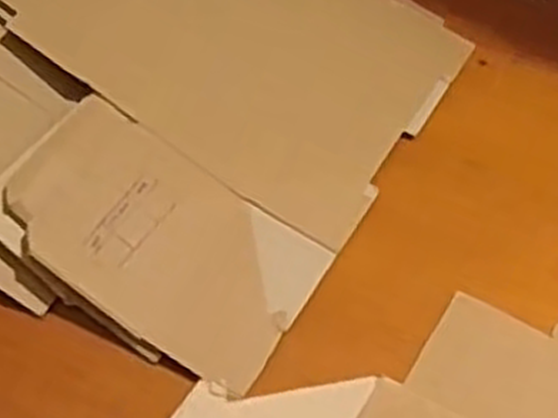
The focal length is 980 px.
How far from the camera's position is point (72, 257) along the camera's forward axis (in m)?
0.68

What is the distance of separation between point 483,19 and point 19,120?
0.44 metres

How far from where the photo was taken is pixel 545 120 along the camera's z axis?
0.82 m

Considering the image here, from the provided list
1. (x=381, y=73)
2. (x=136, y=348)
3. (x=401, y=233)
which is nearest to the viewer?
(x=136, y=348)

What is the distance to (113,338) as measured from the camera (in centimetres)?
67.4

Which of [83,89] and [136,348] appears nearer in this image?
[136,348]

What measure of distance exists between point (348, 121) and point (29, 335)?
0.30 m

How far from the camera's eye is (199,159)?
0.75 meters

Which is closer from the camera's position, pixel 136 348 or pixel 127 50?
pixel 136 348

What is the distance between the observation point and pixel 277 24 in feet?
2.68

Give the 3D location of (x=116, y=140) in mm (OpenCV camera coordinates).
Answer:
(-122, -52, 730)

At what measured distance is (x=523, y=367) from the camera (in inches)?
26.51

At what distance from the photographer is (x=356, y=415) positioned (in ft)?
1.80

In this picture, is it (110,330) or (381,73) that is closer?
(110,330)

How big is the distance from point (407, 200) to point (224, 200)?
14.2 centimetres

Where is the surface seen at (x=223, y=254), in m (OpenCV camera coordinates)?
(-0.040, 0.032, 0.712)

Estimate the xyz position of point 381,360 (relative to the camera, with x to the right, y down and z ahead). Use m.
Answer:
(0.069, 0.101, 0.675)

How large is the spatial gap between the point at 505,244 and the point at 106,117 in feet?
1.03

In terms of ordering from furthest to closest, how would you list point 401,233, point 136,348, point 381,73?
1. point 381,73
2. point 401,233
3. point 136,348

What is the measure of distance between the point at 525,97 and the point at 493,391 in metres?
0.29

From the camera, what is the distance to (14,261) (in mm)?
693

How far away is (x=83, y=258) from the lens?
68.1cm

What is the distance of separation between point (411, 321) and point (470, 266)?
0.218 ft
